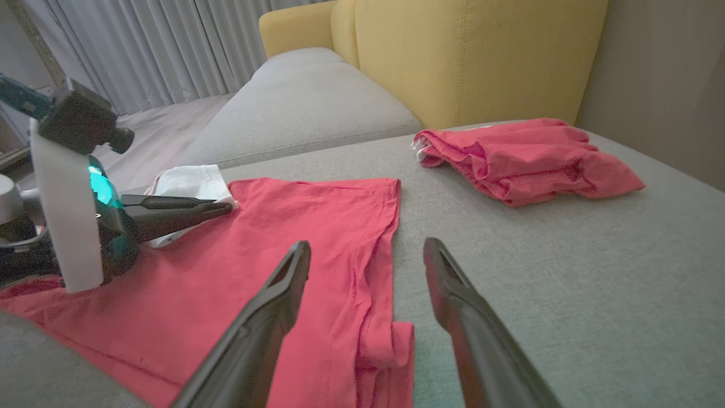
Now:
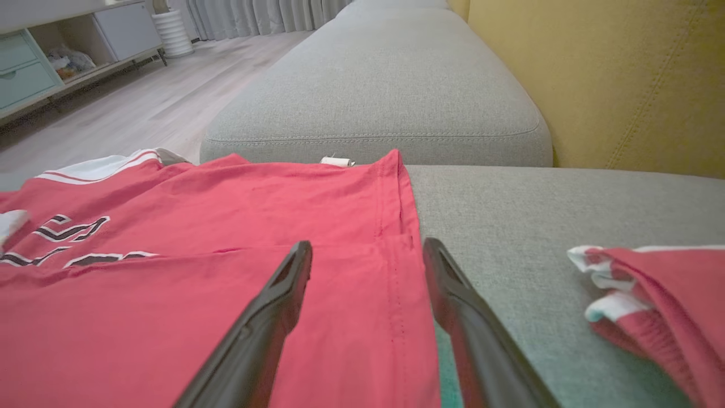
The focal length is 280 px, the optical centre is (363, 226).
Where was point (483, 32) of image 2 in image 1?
[372, 74]
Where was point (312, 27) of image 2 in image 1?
[226, 90]
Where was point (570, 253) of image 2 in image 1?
[411, 145]
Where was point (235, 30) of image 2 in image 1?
[148, 102]
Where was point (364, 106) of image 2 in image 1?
[299, 126]
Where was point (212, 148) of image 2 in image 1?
hidden
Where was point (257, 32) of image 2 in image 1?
[171, 101]
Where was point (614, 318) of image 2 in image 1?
[421, 151]
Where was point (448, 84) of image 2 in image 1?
[352, 106]
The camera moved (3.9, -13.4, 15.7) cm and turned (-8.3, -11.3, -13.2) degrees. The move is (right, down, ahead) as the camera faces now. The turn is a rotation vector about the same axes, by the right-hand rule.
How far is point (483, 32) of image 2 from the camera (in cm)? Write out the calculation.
Same point in image 1: (372, 74)
Lens distortion: small
Corrected for the turn = (372, 74) rotated by (8.3, 11.3, 13.2) degrees = (477, 23)
Shift in y = 23 - 32 = -9 px, too small to triangulate
Depth by eye ~ 82.6 cm
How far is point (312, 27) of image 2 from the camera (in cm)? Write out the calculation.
Same point in image 1: (226, 90)
Lens distortion: small
Corrected for the turn = (226, 90) rotated by (8.3, 11.3, 13.2) degrees = (319, 24)
Shift in x = 319 - 312 = 7 px, too small to triangulate
Depth by eye ~ 296.7 cm
